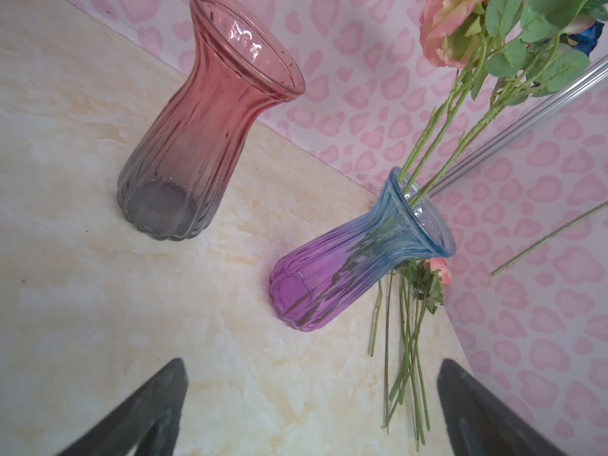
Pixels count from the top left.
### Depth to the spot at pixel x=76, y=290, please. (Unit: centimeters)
About 22.6 centimeters.

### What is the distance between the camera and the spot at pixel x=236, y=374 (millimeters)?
About 275 millimeters.

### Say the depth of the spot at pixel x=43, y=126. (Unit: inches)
About 11.0 inches.

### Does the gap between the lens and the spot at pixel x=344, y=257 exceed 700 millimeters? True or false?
False.

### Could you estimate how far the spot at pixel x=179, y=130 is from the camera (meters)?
About 0.222 meters.

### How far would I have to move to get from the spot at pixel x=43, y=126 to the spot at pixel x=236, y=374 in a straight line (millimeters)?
About 322 millimeters.

